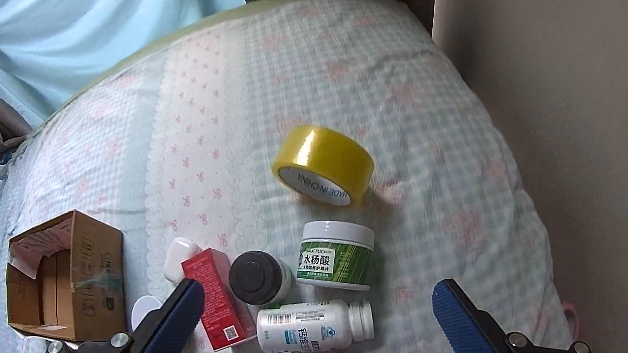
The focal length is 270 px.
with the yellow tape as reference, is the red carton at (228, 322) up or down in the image down
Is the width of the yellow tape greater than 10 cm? no
